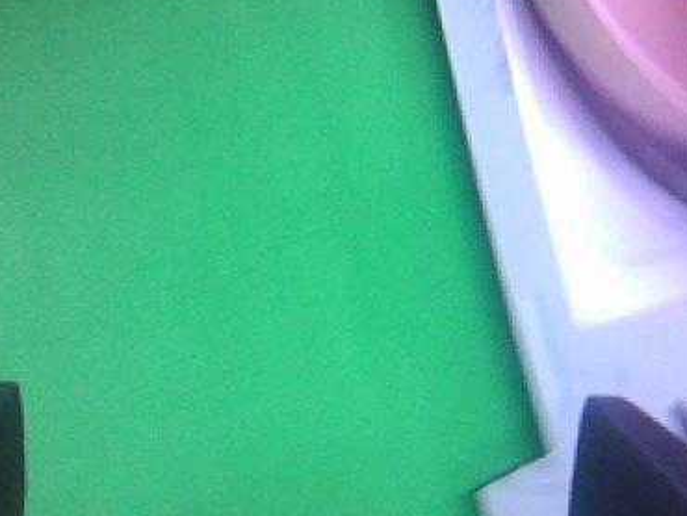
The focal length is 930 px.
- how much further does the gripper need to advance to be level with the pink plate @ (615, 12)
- 0.193 m
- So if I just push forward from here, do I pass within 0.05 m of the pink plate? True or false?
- False
